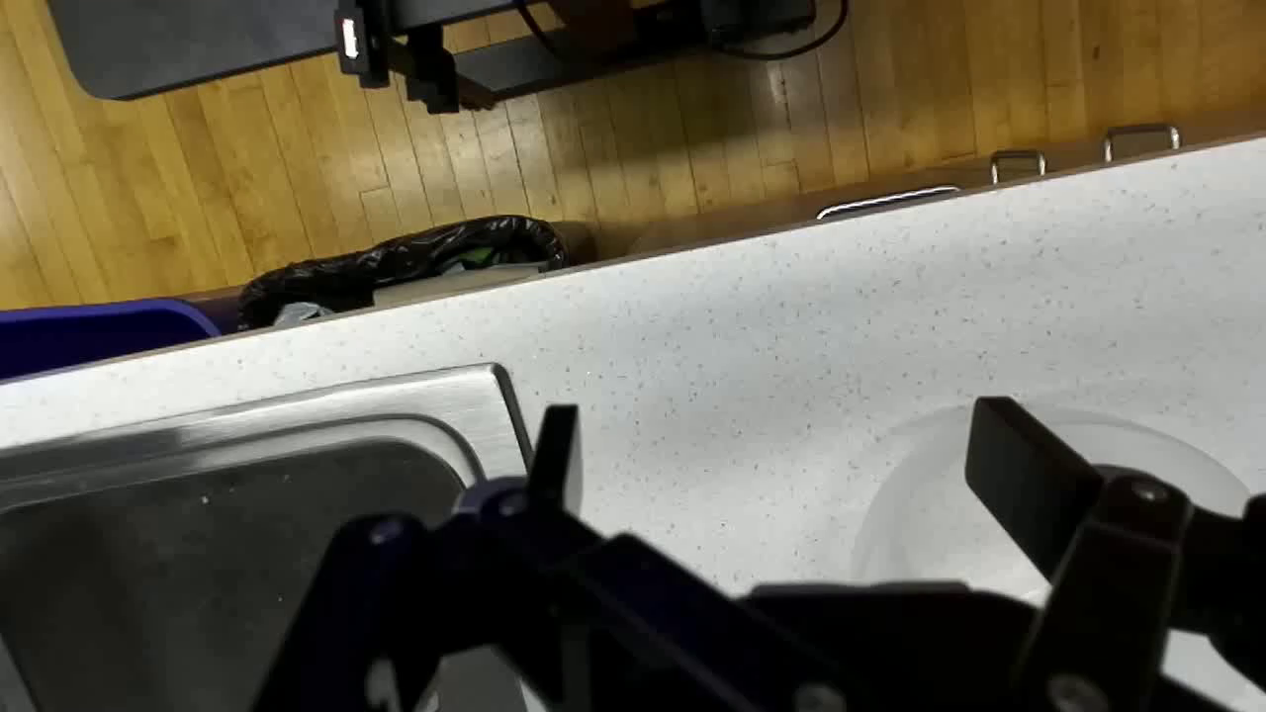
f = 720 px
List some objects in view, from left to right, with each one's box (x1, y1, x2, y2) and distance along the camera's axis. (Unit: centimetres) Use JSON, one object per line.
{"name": "stainless steel sink", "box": [0, 365, 528, 712], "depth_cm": 48.9}
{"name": "blue plastic bin", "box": [0, 299, 221, 380], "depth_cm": 89.1}
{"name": "black trash bag", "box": [238, 216, 569, 330], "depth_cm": 80.6}
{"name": "clear plastic lid", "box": [851, 403, 1266, 709], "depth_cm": 43.9}

